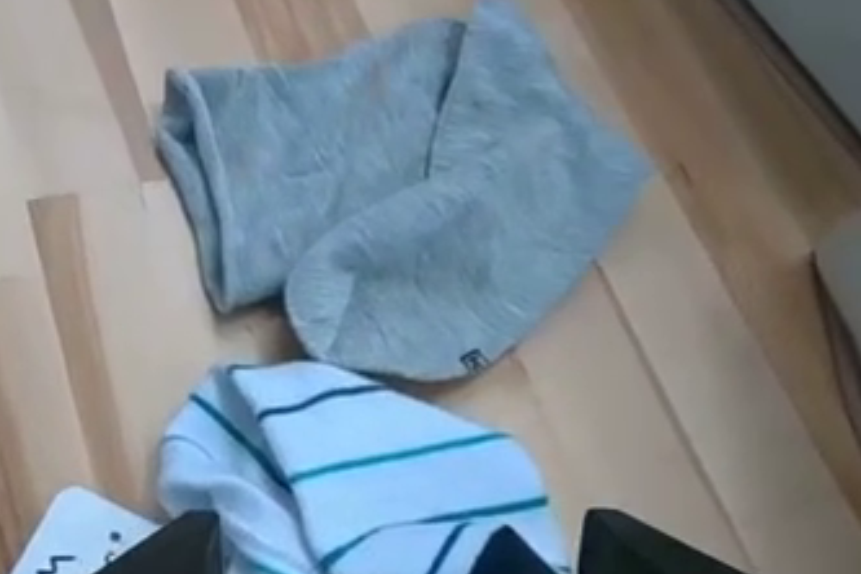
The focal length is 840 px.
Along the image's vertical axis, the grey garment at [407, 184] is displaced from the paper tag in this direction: up.
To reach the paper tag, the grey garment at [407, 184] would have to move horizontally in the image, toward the left.
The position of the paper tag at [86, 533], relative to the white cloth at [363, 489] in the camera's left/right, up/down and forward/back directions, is 7 centimetres to the left, 1 centimetre down and 0 centimetres forward.
